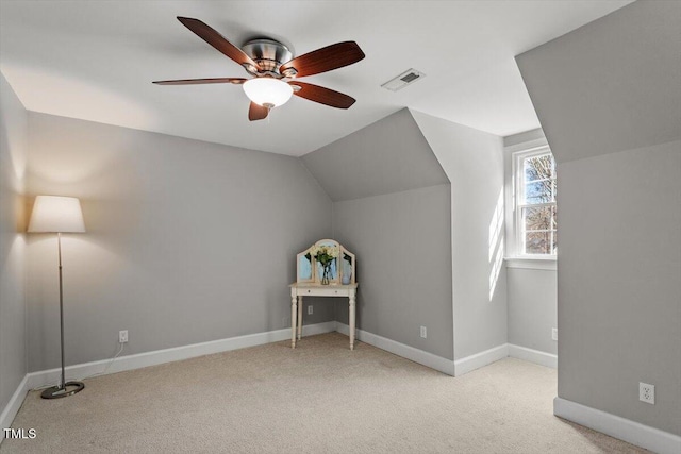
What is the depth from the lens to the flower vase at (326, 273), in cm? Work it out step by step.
Opposite edges: (328, 263), (326, 284)
Physical size across the view ≈ 26.5 cm
Apparent size = √((328 - 326)² + (284 - 263)²) = 21 px
Focal length ≈ 350 px
Depth = focal length × physical size / apparent size = 350 × 26.5 / 21 = 441.7 cm
